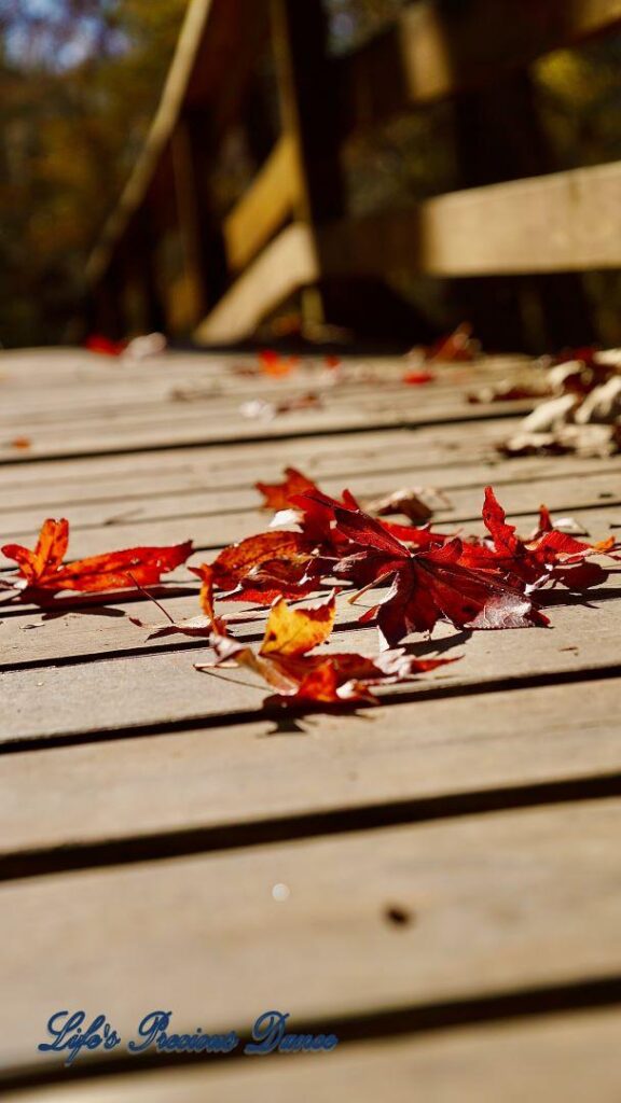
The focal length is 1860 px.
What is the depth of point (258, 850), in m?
0.58
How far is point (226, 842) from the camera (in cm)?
58.9
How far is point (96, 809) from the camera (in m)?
0.60
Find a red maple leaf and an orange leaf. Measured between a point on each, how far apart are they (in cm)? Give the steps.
Red maple leaf: at (427, 584), depth: about 68.8 cm
Orange leaf: at (314, 670), depth: about 64.5 cm
Offset across the image: about 5.1 cm
Depth offset = 68.8 - 64.5 = 4.3 cm
Straight-line distance = sqrt(offset across the image^2 + depth offset^2) = sqrt(5.1^2 + 4.3^2) = 6.7 cm
